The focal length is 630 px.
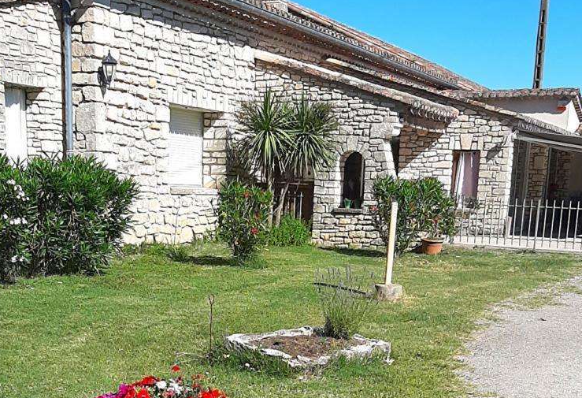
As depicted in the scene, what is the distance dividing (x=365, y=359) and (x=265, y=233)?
232 inches

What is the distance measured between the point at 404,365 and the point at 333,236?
25.1ft

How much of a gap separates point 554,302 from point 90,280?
20.1 ft

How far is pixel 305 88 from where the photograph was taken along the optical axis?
43.2ft

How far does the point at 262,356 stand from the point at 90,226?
4.06 m

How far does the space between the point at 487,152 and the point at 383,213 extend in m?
4.92

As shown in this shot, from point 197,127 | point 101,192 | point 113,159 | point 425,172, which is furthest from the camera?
point 425,172

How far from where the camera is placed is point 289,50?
46.9 ft

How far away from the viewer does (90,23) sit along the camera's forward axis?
9.68m

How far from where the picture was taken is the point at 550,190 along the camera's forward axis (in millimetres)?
19660

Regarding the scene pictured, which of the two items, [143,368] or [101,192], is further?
[101,192]

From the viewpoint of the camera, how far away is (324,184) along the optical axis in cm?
1297

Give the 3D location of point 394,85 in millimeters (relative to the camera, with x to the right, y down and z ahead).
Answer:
(2634, -2896, 16101)

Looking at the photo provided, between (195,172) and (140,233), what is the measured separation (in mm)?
2181

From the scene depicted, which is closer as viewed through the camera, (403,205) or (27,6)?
(27,6)

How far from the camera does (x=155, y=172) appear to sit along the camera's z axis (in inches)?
431

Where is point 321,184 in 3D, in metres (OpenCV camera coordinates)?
(0.63, -0.29, 12.98)

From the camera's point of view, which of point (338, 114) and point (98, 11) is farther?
point (338, 114)

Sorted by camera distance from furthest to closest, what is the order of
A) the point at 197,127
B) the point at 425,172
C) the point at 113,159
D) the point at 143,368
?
1. the point at 425,172
2. the point at 197,127
3. the point at 113,159
4. the point at 143,368

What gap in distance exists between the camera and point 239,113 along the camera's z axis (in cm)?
1280

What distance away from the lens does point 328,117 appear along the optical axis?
41.4 feet

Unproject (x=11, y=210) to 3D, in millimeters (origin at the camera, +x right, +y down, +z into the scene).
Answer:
(-3392, 143, 7538)

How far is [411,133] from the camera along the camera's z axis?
1524cm
